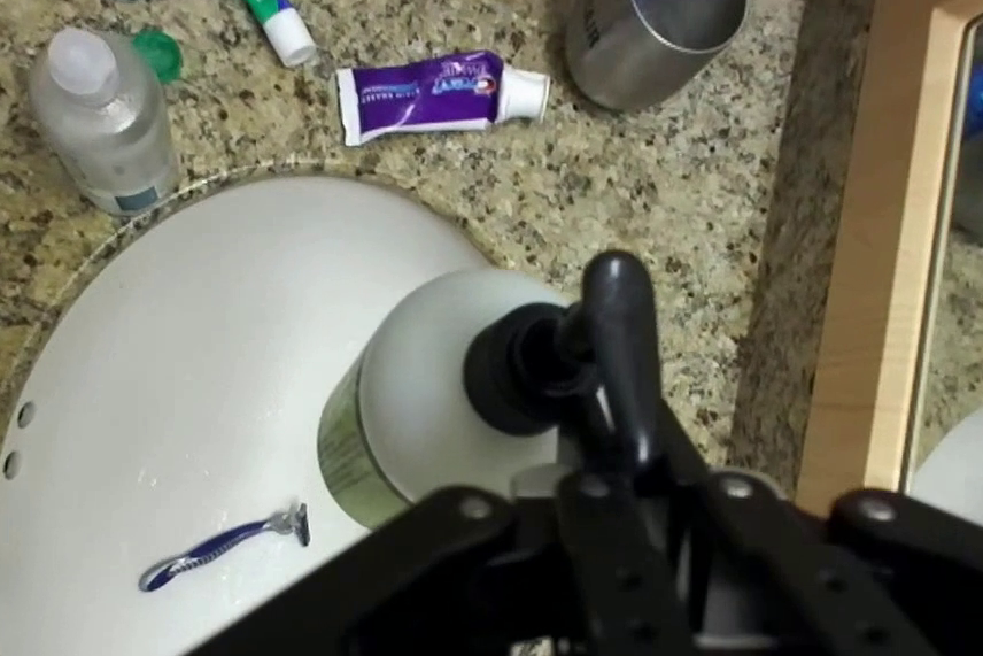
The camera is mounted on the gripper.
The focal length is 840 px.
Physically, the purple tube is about 5.3 in in length.
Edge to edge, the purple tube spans 1.8 in.
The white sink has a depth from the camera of 20.5 in.
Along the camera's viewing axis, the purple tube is 20.8 in out.
